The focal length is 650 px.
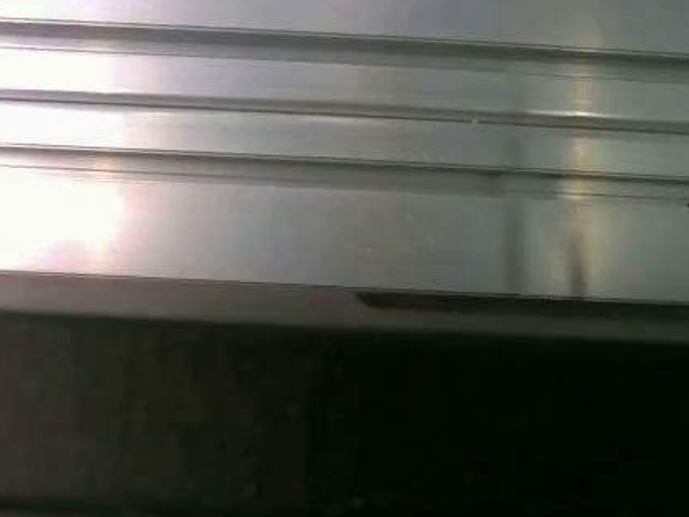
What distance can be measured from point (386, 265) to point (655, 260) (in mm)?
89

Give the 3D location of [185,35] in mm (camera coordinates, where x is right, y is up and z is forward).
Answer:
(-51, 72, 207)

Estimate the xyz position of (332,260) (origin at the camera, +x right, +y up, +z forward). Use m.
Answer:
(-0.004, 0.000, 0.210)

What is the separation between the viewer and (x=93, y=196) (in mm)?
208

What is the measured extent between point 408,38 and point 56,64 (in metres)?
0.113

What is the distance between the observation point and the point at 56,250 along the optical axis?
8.19 inches

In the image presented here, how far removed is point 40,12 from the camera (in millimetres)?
205

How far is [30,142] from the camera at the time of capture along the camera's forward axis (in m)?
0.207

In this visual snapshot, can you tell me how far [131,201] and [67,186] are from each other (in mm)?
21

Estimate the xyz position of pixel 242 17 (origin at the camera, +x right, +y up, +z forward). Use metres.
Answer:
(-0.032, 0.077, 0.205)

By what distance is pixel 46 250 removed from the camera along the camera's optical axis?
0.208 metres

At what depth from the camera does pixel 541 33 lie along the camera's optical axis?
0.675 ft

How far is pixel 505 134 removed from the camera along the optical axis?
0.687 feet

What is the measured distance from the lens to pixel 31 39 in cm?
20.6

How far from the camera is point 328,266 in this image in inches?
8.24

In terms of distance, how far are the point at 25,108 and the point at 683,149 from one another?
0.215 metres

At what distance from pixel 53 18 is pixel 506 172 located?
0.154m
